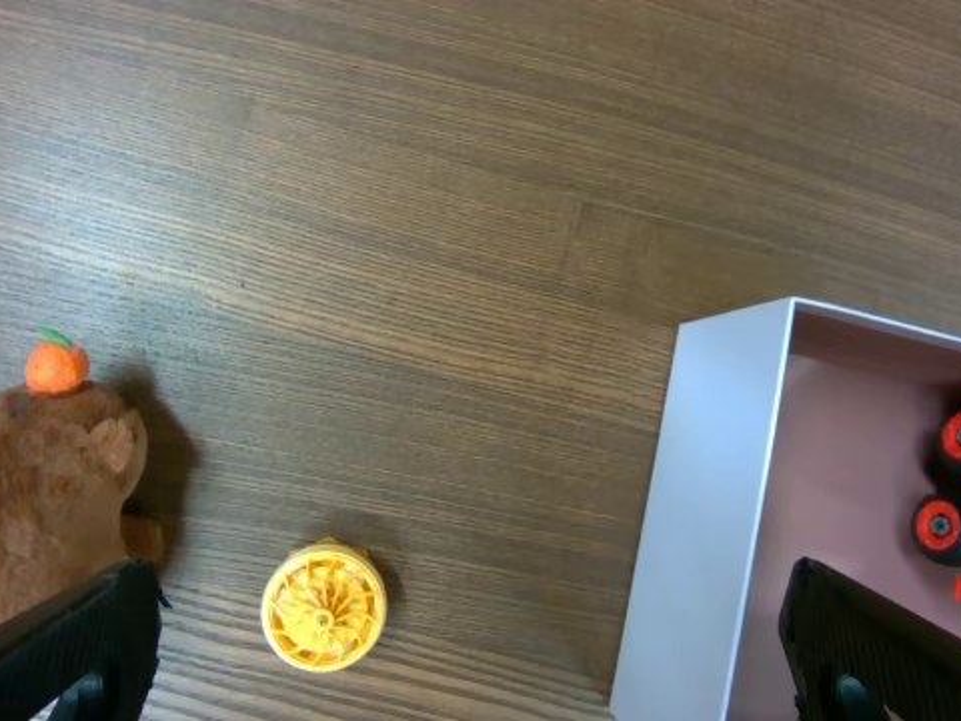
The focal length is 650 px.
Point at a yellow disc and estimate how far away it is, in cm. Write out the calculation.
Position in the image: (325, 589)
Edges: (278, 654), (370, 562)
Apparent span = sqrt((370 - 278)^2 + (654 - 562)^2) = 130 px
Actual span ≈ 5.2 cm
Depth = focal length * actual span / apparent span = 650 * 5.2 / 130 = 26.0 cm
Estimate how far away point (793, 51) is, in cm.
34.7
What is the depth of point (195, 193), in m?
0.297
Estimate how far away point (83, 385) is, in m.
0.252
